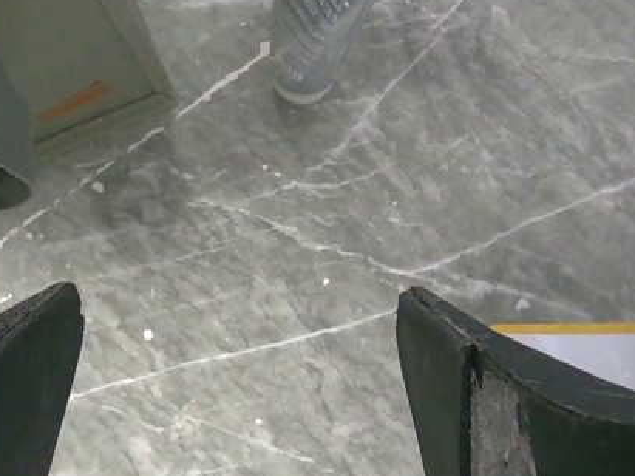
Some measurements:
### Depth to the wooden-framed whiteboard located at (621, 357), please.
~37.3cm

### Which of these is closer to the viewer: the spot at pixel (360, 11) or the spot at pixel (104, 150)?
the spot at pixel (360, 11)

### what is distance of the spot at pixel (306, 129) to the camera
~44.7cm

### Could you estimate how far the spot at pixel (207, 312) is from the camera?
~42.7cm

### What distance is the spot at pixel (387, 275) from the camera at?
~44.2cm

### Camera-to-spot at pixel (393, 275) range?
~44.2cm

